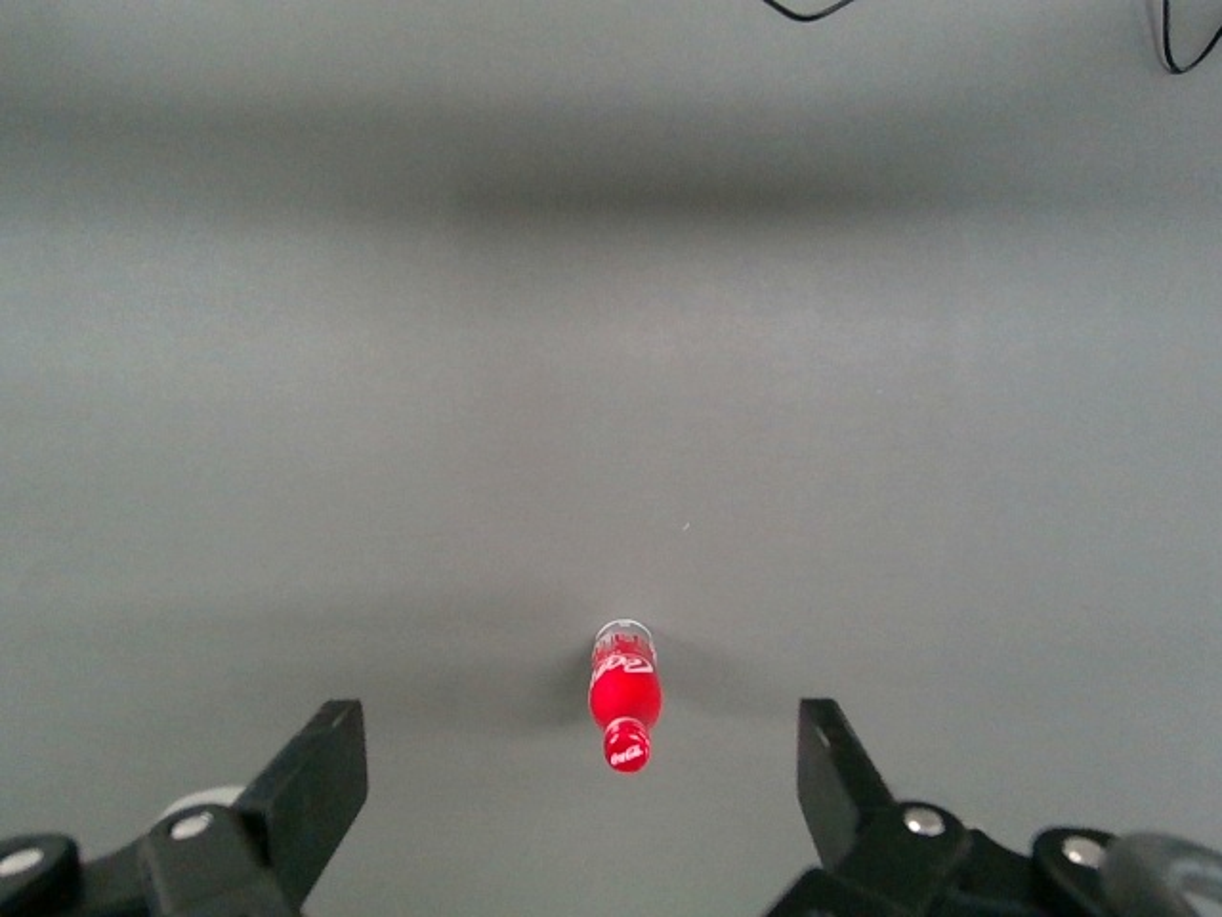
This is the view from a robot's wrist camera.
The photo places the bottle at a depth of 55 cm.
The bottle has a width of 5 cm.
